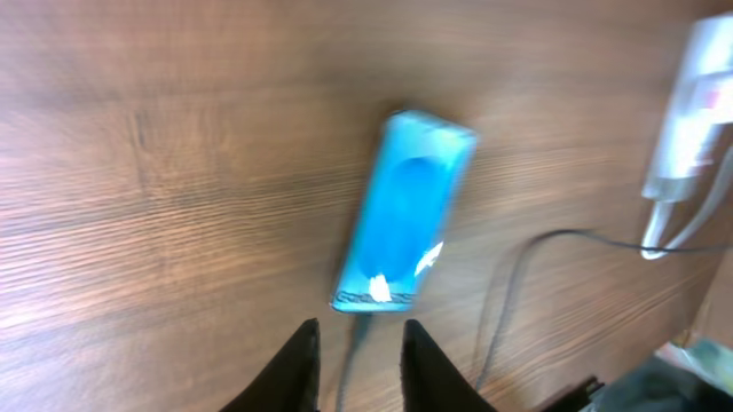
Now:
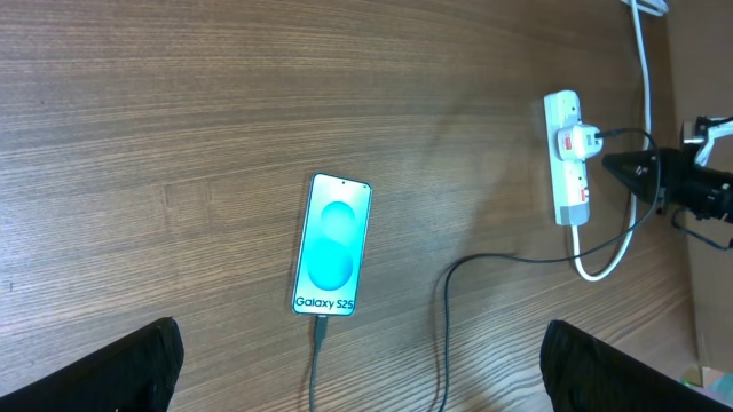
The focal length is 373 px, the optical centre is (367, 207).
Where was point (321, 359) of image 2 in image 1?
[355, 359]
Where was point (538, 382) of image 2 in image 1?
[562, 358]
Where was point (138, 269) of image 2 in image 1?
[92, 257]
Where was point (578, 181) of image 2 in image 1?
[697, 149]
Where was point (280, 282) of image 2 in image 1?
[318, 270]
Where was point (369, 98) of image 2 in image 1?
out of view
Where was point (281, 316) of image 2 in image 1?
[314, 314]
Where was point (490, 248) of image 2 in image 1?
[570, 223]
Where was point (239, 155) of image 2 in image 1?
[277, 63]
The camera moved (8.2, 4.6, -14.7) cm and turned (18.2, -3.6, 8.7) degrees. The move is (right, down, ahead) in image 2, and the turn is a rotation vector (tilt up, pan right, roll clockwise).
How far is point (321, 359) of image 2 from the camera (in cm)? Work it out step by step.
In image 1: (355, 359)
Lens distortion: small
With the camera's turn undone = (355, 359) rotated by (-18.2, 3.6, -8.7) degrees = (417, 522)
Shift in y = 522 - 359 = 163 px
Pixels from centre = 522 - 207 = 315 px
Depth = (focal length × move down - pixels from centre × move ahead) / shift = (373 × 4.6 - 315 × (-14.7)) / 163 = (1715.8 - (-4630.5)) / 163 = 6346.3 / 163 = 38.9 cm
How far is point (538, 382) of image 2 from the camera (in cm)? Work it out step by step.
In image 1: (562, 358)
Lens distortion: small
With the camera's turn undone = (562, 358) rotated by (-18.2, 3.6, -8.7) degrees = (673, 488)
Shift in x = 673 - 538 = 135 px
Pixels from centre = 673 - 367 = 306 px
Depth = (focal length × move right - pixels from centre × move ahead) / shift = (373 × 8.2 - 306 × (-14.7)) / 135 = (3058.6 - (-4498.2)) / 135 = 7556.8 / 135 = 56.0 cm
